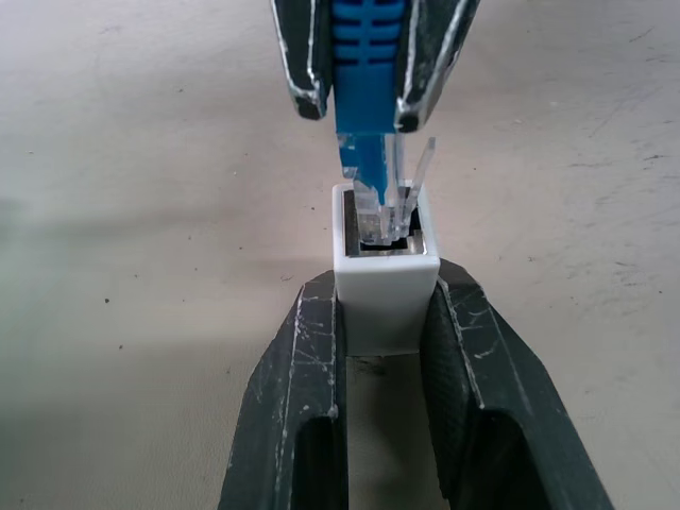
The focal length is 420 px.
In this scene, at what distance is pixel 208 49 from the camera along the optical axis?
0.164m

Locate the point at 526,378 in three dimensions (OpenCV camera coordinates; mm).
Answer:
(28, 18, 62)

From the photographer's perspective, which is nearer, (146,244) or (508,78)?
(146,244)

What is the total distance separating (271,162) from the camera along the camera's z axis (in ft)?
0.408

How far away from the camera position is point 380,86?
0.060m

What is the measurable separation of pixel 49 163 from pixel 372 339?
116mm

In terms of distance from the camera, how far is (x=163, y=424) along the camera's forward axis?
0.268ft

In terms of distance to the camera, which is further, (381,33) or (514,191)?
(514,191)

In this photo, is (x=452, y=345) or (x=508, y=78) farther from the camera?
(x=508, y=78)

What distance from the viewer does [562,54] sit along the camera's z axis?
0.151 meters

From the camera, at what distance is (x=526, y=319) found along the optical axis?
8.9cm

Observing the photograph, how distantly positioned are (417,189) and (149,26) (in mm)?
166

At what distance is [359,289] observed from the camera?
76mm

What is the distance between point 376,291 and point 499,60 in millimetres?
118

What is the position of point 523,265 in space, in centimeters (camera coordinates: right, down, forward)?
(4.3, 0.2, 9.8)

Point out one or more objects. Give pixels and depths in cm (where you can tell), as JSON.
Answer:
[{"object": "clear plug", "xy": [381, 213]}, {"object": "white coupler", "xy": [385, 277], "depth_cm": 7.4}]

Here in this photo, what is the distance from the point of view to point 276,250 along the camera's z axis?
10.5 centimetres

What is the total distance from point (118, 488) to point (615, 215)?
5.02 inches
